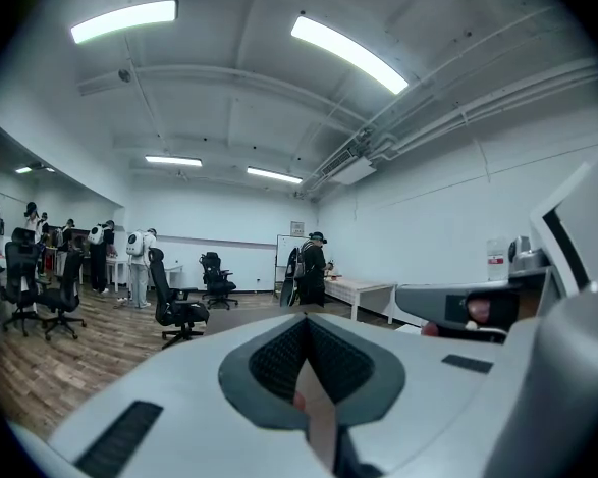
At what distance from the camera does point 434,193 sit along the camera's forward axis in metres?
1.920

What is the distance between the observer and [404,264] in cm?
239.0

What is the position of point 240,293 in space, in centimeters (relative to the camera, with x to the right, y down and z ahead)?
(-177.4, 165.1, 444.0)

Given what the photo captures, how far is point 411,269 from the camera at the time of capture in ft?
7.450

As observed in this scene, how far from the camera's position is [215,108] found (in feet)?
6.802

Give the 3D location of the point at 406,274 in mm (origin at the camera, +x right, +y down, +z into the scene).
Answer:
(1887, 638, 2331)

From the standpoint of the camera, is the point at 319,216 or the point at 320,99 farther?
the point at 319,216

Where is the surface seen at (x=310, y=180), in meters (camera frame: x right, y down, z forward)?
(0.327, -1.733, 4.400)

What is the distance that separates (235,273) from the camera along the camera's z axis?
4.426 meters

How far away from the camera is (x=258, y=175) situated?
427.5 cm

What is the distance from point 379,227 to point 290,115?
2788 millimetres

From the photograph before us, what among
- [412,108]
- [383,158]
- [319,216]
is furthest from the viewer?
[319,216]

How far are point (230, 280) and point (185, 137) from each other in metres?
3.957

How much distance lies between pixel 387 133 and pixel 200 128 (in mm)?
3631

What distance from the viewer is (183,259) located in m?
3.821

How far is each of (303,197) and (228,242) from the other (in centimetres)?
280.2

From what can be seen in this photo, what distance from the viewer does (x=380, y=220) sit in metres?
2.952

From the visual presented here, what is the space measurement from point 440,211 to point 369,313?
7.900ft

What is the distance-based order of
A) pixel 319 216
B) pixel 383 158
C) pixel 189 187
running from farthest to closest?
pixel 319 216, pixel 189 187, pixel 383 158

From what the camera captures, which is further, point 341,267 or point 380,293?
point 341,267

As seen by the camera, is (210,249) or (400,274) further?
(210,249)

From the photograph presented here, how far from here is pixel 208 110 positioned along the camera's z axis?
2091mm

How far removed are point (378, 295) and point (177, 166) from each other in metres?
5.859
